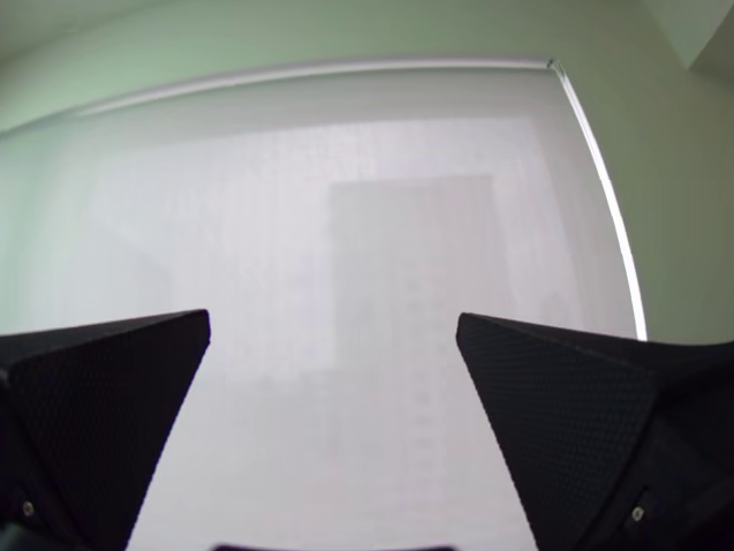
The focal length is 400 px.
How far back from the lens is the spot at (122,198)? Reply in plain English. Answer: The spot at (122,198) lies at roughly 71.8 cm from the camera.
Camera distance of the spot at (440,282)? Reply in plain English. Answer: The spot at (440,282) sits 67.0 cm from the camera.
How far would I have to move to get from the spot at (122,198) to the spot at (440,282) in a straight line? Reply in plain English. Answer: The segment joining the spot at (122,198) and the spot at (440,282) has a length of 66.8 cm.
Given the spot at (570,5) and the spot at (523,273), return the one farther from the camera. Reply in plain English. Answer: Checking the spot at (570,5) against the spot at (523,273), the farther from the camera turns out to be the spot at (570,5).
